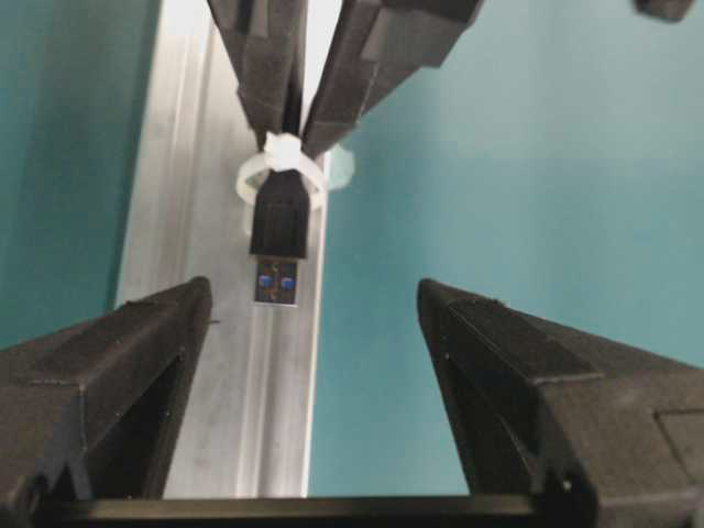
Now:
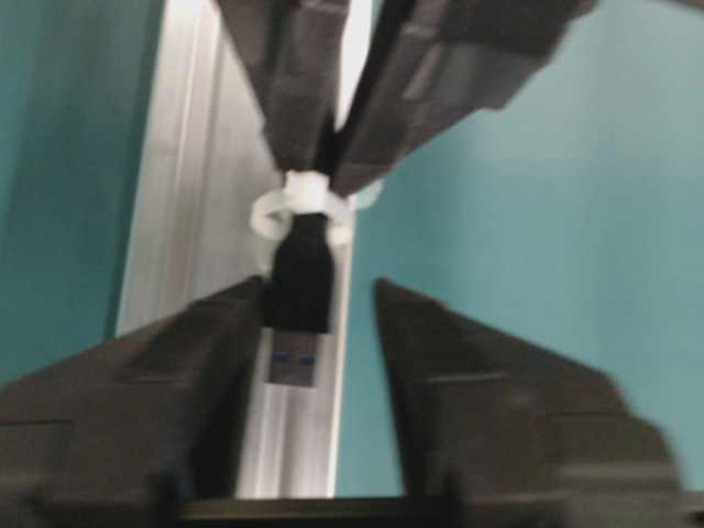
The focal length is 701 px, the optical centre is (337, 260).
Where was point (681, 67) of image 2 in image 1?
[620, 69]
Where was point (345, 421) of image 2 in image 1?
[322, 376]
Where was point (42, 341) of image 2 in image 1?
[48, 304]
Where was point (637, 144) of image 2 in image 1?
[581, 135]
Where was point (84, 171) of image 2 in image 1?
[87, 155]
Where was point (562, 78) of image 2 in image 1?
[514, 78]
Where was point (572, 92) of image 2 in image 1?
[523, 90]
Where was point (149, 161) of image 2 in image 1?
[147, 141]
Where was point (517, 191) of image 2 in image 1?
[475, 176]
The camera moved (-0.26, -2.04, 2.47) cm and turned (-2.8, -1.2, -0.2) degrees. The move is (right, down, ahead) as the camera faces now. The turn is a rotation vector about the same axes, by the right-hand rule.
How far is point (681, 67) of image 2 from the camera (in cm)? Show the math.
Same point in image 1: (620, 69)
Lens distortion: small
With the camera's turn undone = (620, 69) rotated by (2.8, 1.2, 0.2) degrees = (642, 31)
Disparity in x = 642 - 681 = -39 px
Pixels from centre = 642 - 337 = 305 px
Depth = (focal length · move right - pixels from centre · move ahead) / disparity = (701 · (-0.26) - 305 · 2.47) / (-39) = (-182.26 - 753.35) / (-39) = -935.61 / (-39) = 24.0 cm
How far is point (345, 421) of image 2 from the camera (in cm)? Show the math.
Same point in image 1: (322, 376)
Lens distortion: small
With the camera's turn undone = (322, 376) rotated by (2.8, 1.2, 0.2) degrees = (336, 341)
Disparity in y = 341 - 421 = -80 px
Pixels from centre = 341 - 260 = 81 px
Depth = (focal length · move down - pixels from centre · move ahead) / disparity = (701 · (-2.04) - 81 · 2.47) / (-80) = (-1430.04 - 200.07) / (-80) = -1630.11 / (-80) = 20.4 cm
